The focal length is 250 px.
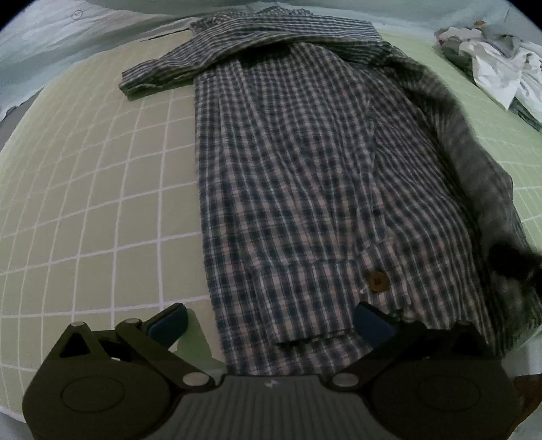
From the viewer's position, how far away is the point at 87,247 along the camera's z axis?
0.164 m

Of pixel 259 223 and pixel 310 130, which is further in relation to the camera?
pixel 310 130

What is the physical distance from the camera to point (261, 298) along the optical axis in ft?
0.459

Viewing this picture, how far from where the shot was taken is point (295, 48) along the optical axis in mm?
243

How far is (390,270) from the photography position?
14.2cm

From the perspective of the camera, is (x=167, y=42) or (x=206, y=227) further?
(x=167, y=42)

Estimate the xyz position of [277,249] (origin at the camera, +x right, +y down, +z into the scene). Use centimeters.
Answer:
(0.5, 0.7, 15.6)

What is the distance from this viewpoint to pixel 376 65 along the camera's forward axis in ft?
0.927

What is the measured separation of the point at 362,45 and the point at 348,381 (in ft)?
1.260

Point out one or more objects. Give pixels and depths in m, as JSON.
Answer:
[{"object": "green grid mat", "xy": [102, 203], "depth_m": 0.182}, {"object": "brown button", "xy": [378, 280], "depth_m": 0.142}]

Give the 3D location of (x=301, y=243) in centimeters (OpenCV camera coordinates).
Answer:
(2.0, 0.3, 15.8)

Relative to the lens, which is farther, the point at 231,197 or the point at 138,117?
the point at 138,117

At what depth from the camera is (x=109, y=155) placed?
20.9 cm

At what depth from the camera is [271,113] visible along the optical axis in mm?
215

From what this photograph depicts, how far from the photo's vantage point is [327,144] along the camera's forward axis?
0.190 m

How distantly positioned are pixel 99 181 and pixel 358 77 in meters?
0.279

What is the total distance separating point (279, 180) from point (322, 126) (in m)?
0.069

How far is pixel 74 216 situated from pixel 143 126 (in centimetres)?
12.0
